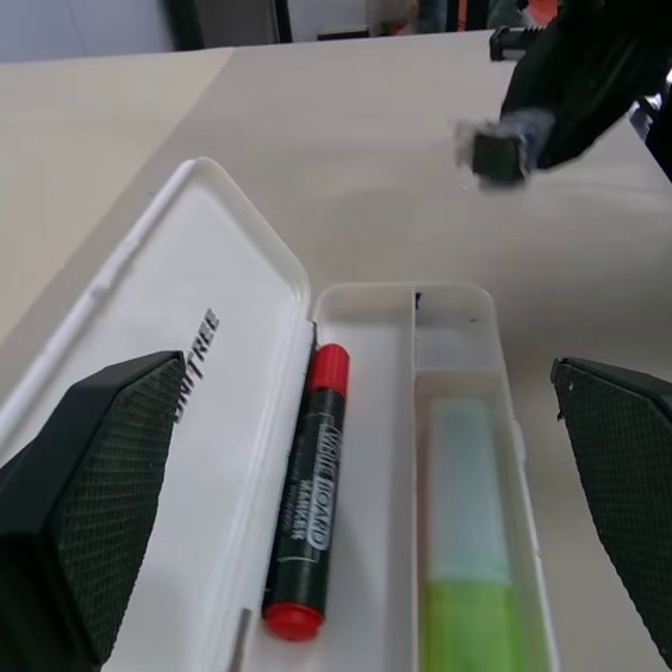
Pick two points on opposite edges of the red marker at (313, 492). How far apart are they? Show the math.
Real size ~ 1.7 cm
Opposite edges: (285, 489), (335, 495)
Size in pixels = sqrt((335 - 285)**2 + (495 - 489)**2) = 50 px
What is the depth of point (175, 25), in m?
1.03
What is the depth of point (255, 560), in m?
0.17
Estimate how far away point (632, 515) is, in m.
0.08
